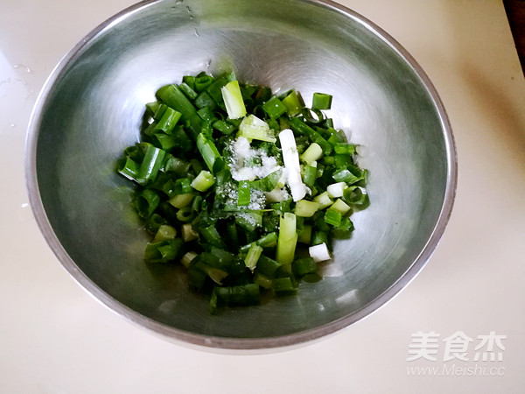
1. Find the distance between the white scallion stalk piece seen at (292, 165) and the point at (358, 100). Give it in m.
0.053 m
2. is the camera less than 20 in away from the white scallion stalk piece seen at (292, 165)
yes
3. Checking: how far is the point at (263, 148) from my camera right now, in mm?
364 mm
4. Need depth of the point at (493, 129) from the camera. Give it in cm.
40.7 cm
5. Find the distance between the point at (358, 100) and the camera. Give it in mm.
377 mm
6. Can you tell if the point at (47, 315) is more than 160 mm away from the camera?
yes
